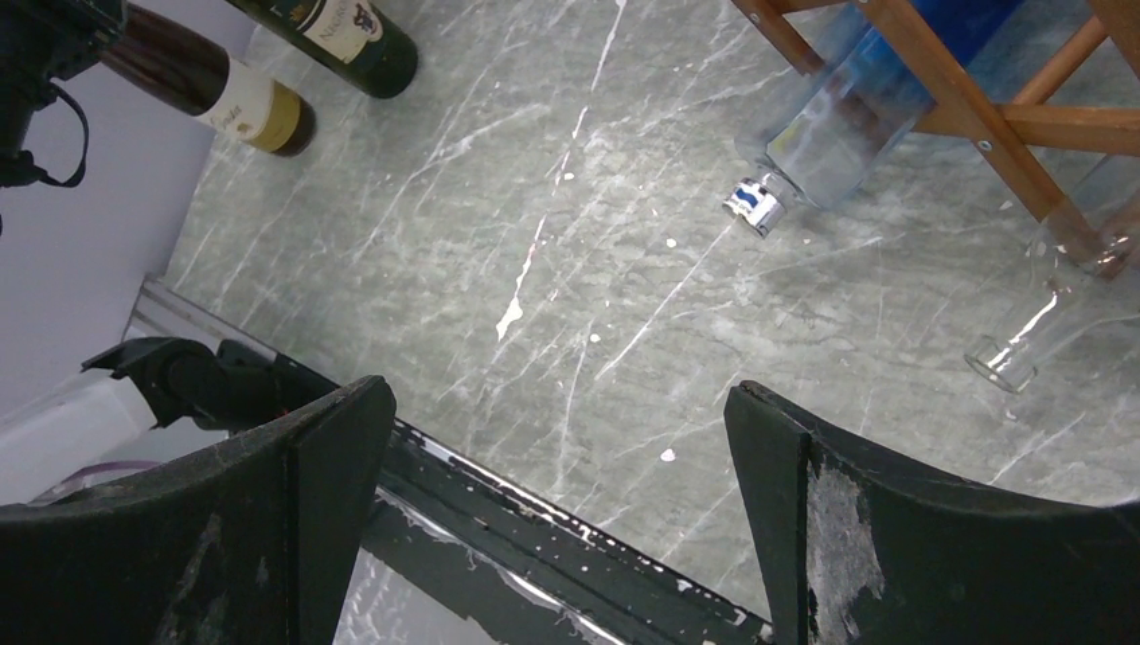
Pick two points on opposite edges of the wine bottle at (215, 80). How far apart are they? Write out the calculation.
Actual size ~ 6.6 cm
Edges: (195, 117), (229, 56)
Apparent size = sqrt((229 - 195)**2 + (117 - 56)**2) = 70 px
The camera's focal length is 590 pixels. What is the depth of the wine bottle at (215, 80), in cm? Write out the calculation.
Depth = focal length * actual size / apparent size = 590 * 6.6 / 70 = 55.6 cm
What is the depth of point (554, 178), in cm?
50.2
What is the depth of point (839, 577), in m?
0.09
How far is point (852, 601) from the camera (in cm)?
8.2
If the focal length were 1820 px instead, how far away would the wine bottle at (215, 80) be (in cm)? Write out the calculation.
Depth = focal length * actual size / apparent size = 1820 * 6.6 / 70 = 171.6 cm
